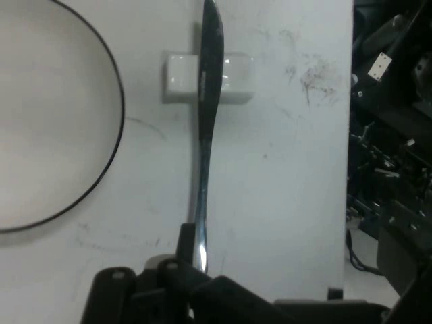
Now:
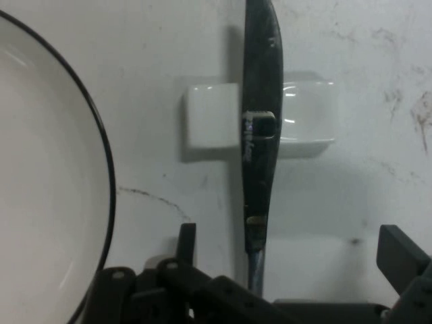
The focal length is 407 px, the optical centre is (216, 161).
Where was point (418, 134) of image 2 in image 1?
[304, 93]
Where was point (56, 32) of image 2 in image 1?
[87, 19]
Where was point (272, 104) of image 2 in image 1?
[217, 68]
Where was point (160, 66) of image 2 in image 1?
[151, 44]
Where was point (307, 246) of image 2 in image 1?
[237, 157]
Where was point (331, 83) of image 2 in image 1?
[252, 58]
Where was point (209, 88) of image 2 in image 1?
[181, 57]
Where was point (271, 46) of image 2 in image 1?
[217, 34]
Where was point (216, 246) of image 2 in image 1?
[182, 155]
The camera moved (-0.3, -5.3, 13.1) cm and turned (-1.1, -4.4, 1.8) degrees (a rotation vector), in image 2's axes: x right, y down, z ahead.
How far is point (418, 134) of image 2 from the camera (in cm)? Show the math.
Same point in image 1: (304, 93)
Lens distortion: small
With the camera's turn undone = (304, 93) rotated by (1.1, 4.4, -1.8) degrees = (335, 80)
Shift in x = 335 - 418 = -83 px
Pixels from centre = 335 - 216 = 119 px
Depth = (focal length * move right - pixels from centre * move ahead) / shift = (407 * (-0.3) - 119 * 13.1) / (-83) = (-122.1 - 1558.9) / (-83) = -1681 / (-83) = 20.3 cm
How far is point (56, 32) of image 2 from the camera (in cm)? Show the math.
Same point in image 1: (87, 19)
Lens distortion: small
With the camera's turn undone = (87, 19) rotated by (1.1, 4.4, -1.8) degrees = (115, 17)
Shift in x = 115 - 56 = 59 px
Pixels from centre = 115 - 216 = -101 px
Depth = (focal length * move right - pixels from centre * move ahead) / shift = (407 * (-0.3) - (-101) * 13.1) / 59 = (-122.1 - (-1323.1)) / 59 = 1201 / 59 = 20.4 cm
